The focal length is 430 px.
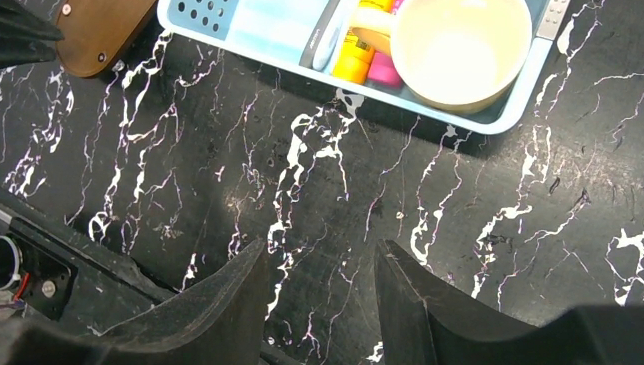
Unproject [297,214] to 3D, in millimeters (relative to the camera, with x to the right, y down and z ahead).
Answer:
(-23, 30, 404)

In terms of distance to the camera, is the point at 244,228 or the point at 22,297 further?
the point at 22,297

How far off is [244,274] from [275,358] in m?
0.340

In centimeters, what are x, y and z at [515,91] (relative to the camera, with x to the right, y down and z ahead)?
(11.7, -5.5, 26.1)

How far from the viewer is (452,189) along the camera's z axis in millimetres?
356

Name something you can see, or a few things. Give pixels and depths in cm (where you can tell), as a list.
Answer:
- pale grey toothbrush [321, 54]: 38.4 cm
- pink toothpaste [385, 66]

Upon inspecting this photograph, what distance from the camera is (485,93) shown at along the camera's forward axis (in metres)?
0.251

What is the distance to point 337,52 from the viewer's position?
37.6 centimetres

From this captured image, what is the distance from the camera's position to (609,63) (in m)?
0.319

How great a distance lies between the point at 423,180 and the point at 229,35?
0.776ft

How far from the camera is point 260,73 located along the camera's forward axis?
0.422 metres

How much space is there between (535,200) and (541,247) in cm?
3.7

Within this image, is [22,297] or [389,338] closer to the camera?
[389,338]

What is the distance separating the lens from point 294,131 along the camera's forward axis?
0.408 meters

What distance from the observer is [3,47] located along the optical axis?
41.1 cm

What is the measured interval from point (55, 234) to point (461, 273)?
47.2 centimetres

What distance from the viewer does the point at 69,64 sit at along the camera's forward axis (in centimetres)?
47.6
